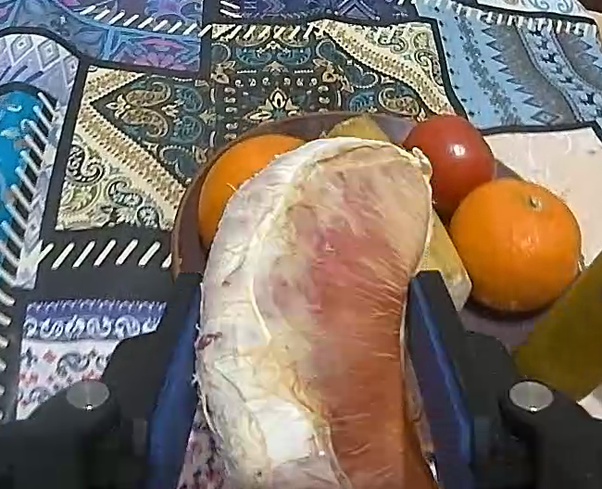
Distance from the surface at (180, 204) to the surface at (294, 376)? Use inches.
I'd say 7 in.
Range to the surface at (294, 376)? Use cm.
Around 10 cm.
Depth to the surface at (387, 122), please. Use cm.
I'd estimate 31 cm.
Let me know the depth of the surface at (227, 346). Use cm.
10 cm, roughly.
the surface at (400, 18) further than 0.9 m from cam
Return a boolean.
False
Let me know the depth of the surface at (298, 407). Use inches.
The depth is 4 in.
